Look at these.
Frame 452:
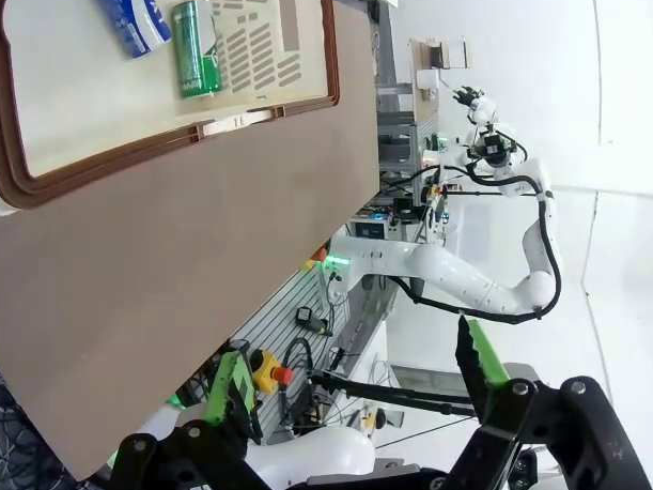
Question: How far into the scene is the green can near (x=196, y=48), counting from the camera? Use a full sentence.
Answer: In this image, the depth of the green can near (x=196, y=48) is roughly 41.5cm.

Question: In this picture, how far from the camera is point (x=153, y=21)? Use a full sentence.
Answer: The camera sees point (x=153, y=21) at a depth of 33.7cm.

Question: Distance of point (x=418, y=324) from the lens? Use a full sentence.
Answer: In this image, the depth of point (x=418, y=324) is roughly 441.9cm.

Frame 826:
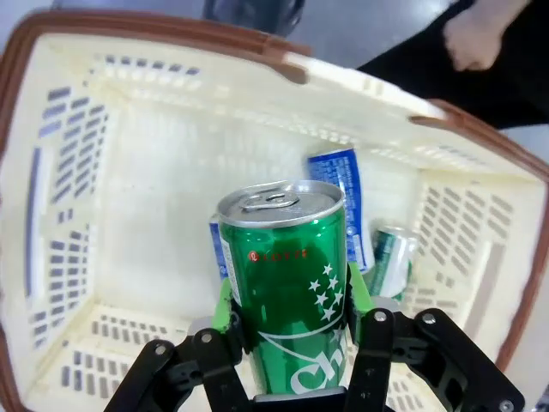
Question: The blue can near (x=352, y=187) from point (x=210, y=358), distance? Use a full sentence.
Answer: The real-world distance between the blue can near (x=352, y=187) and point (x=210, y=358) is approximately 24.1cm.

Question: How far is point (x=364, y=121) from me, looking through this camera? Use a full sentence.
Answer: In this image, the depth of point (x=364, y=121) is roughly 20.5cm.

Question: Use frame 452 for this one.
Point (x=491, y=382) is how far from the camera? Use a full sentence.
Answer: Measured from the camera, point (x=491, y=382) is 10.0cm away.

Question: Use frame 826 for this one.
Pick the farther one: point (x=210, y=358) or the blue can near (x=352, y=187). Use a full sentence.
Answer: Comparing how far point (x=210, y=358) and the blue can near (x=352, y=187) are from the camera, the farther is the blue can near (x=352, y=187).

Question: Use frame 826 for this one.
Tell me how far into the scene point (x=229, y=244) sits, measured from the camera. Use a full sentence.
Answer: By my estimate, point (x=229, y=244) is 11.4cm from the camera.

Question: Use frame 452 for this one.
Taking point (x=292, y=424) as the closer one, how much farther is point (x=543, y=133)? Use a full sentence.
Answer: The camera's distance to point (x=543, y=133) is greater than its distance to point (x=292, y=424) by 279.9cm.

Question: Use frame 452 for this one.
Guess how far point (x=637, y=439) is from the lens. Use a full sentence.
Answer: Point (x=637, y=439) lies at roughly 219.4cm from the camera.

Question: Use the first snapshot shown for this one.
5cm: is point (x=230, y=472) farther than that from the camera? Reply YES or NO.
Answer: YES

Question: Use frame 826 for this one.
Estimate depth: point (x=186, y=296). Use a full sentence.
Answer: Point (x=186, y=296) appears at a camera distance of 33.3cm.

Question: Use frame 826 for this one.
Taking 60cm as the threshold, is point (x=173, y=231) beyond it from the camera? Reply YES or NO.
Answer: NO

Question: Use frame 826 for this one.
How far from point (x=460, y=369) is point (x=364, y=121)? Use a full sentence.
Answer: distance from point (x=364, y=121) to point (x=460, y=369) is roughly 17.1cm

